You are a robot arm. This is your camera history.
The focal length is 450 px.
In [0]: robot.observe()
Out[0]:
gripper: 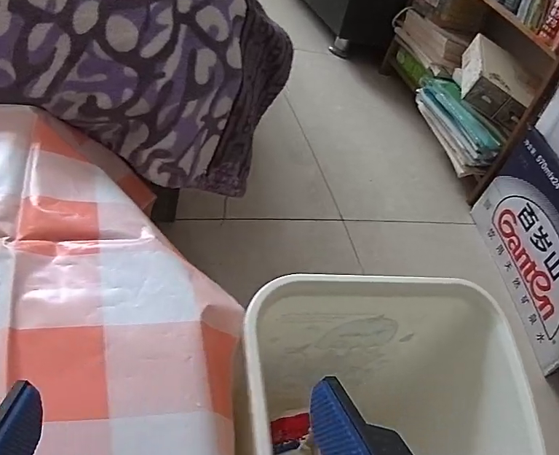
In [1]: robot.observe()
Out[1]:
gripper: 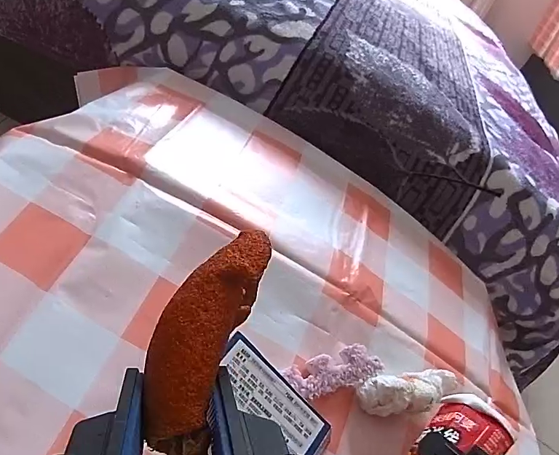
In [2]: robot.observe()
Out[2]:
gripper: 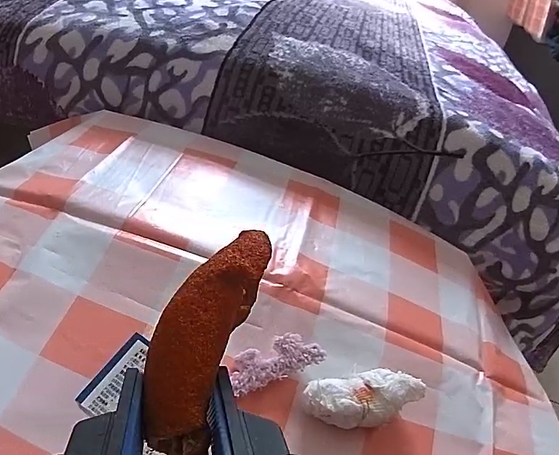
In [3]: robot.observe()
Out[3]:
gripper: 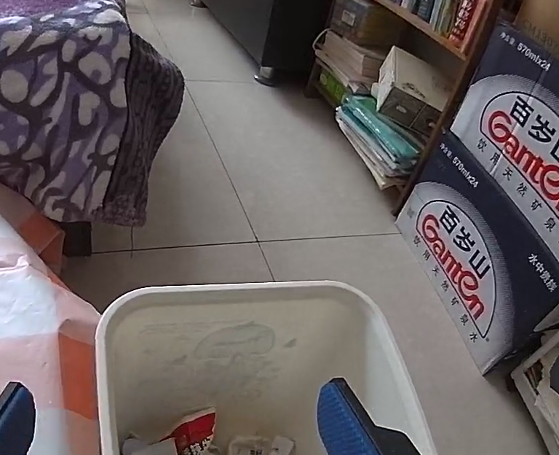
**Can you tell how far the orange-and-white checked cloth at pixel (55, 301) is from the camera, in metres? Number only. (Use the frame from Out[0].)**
0.234

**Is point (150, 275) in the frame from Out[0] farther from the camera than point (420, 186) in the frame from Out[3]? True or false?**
false

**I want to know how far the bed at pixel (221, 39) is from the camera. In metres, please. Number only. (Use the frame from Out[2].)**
0.506

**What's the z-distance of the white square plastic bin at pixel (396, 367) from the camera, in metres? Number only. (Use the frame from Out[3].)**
0.326

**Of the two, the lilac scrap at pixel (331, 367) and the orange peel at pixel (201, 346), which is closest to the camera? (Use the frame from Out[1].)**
orange peel

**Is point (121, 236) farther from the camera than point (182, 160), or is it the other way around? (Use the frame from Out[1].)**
point (182, 160)

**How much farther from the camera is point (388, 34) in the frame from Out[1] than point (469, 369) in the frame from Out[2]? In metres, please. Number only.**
0.269

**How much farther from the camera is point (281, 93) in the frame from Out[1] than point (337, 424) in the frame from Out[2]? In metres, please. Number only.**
0.229

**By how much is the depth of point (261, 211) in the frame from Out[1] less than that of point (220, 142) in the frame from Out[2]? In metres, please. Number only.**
0.113

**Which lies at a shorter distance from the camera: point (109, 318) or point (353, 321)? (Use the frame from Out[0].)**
point (109, 318)

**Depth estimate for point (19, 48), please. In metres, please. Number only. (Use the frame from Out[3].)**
0.384

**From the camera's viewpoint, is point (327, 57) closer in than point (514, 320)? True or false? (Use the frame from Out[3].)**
false

